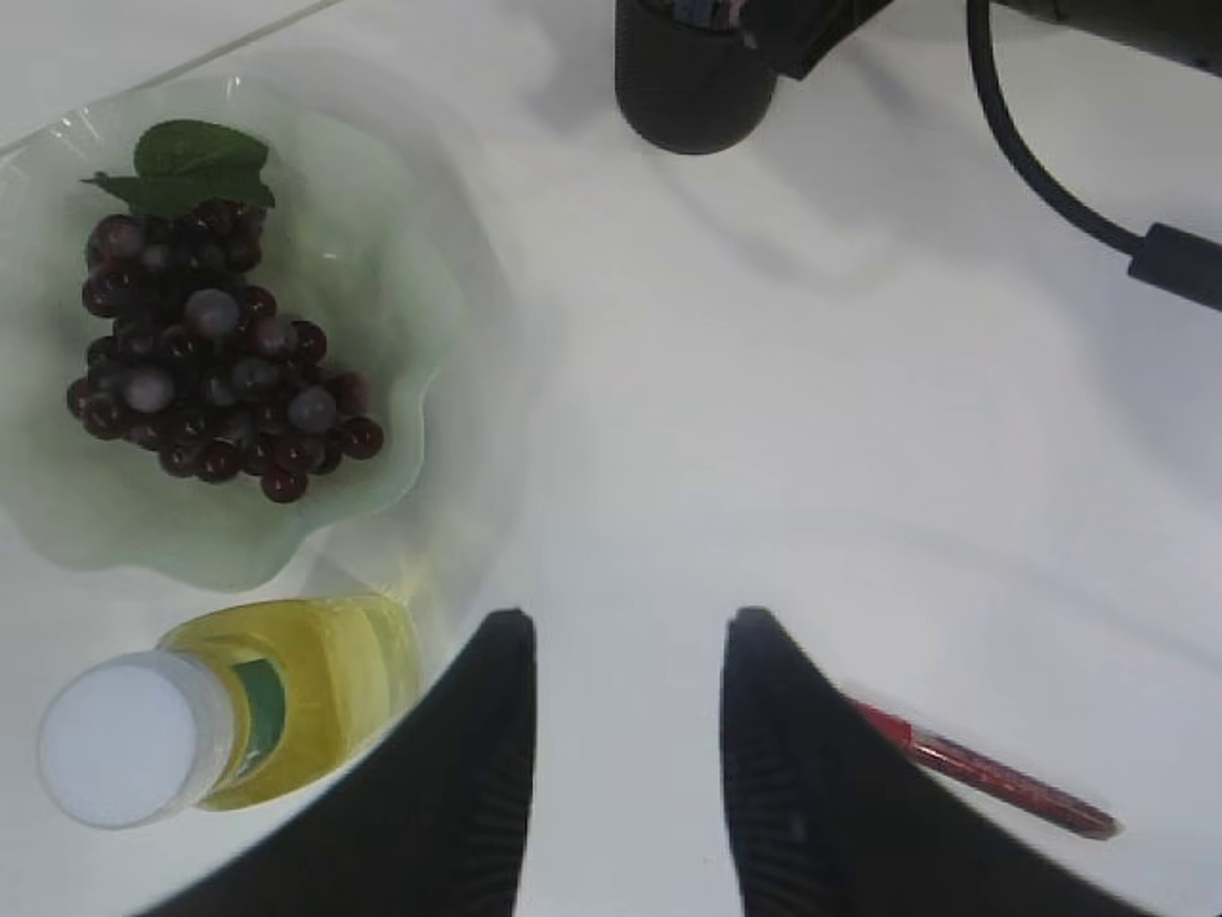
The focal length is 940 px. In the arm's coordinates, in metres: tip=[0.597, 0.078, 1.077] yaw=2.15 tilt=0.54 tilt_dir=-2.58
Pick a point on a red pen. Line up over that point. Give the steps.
Red pen: pixel (984, 770)
Spot straight below the gripper: (614, 614)
Offset right in the image ≈ 0.160 m
Offset up in the image ≈ -0.065 m
Image right, in the arm's axes = (cos(yaw), sin(yaw)) = (cos(2.15), sin(2.15)) = (-0.547, 0.837)
Image up, in the arm's axes = (-sin(yaw), cos(yaw)) = (-0.837, -0.547)
Move = offset right × image right + offset up × image up = 0.160 × (-0.547, 0.837) + (-0.065) × (-0.837, -0.547) = (-0.033, 0.169) m
Goal = tip + move = (0.597, 0.078) + (-0.033, 0.169) = (0.564, 0.247) m
Length of the move = √((-0.033)² + 0.169²) = 0.172 m
Lined up before moving (within 0.02 m)? 0.172 ≥ 0.02, so no
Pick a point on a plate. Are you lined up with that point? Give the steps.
Plate: pixel (411, 251)
Spot straight below the gripper: (614, 614)
Offset right in the image ≈ -0.091 m
Offset up in the image ≈ 0.157 m
Image right, in the arm's axes = (cos(yaw), sin(yaw)) = (cos(2.15), sin(2.15)) = (-0.547, 0.837)
Image up, in the arm's axes = (-sin(yaw), cos(yaw)) = (-0.837, -0.547)
Move = offset right × image right + offset up × image up = -0.091 × (-0.547, 0.837) + 0.157 × (-0.837, -0.547) = (-0.082, -0.162) m
Goal = tip + move = (0.597, 0.078) + (-0.082, -0.162) = (0.515, -0.084) m
Length of the move = √((-0.082)² + (-0.162)²) = 0.182 m
Lined up (within 0.02 m)? 0.182 ≥ 0.02, so no
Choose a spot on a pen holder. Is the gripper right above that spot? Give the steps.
Pen holder: pixel (692, 86)
Spot straight below the gripper: (614, 614)
Offset right in the image ≈ 0.032 m
Offset up in the image ≈ 0.226 m
Image right, in the arm's axes = (cos(yaw), sin(yaw)) = (cos(2.15), sin(2.15)) = (-0.547, 0.837)
Image up, in the arm's axes = (-sin(yaw), cos(yaw)) = (-0.837, -0.547)
Move = offset right × image right + offset up × image up = 0.032 × (-0.547, 0.837) + 0.226 × (-0.837, -0.547) = (-0.207, -0.097) m
Goal = tip + move = (0.597, 0.078) + (-0.207, -0.097) = (0.390, -0.019) m
Length of the move = √((-0.207)² + (-0.097)²) = 0.229 m
Lined up (within 0.02 m)? 0.229 ≥ 0.02, so no
